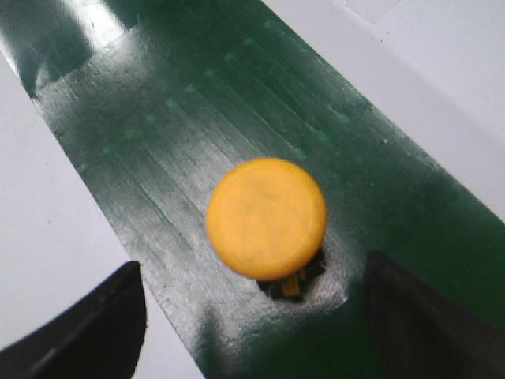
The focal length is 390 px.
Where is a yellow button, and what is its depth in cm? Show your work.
Position in the image: (265, 220)
Opposite edges: (239, 272), (293, 164)
Size in pixels = sqrt((293 - 239)^2 + (272 - 164)^2) = 121 px
Real size ≈ 4.0 cm
Distance from the camera = focal length * real size / size in pixels = 390 * 4.0 / 121 = 12.9 cm
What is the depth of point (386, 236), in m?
0.18
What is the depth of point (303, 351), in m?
0.17
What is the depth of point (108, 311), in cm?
9.0
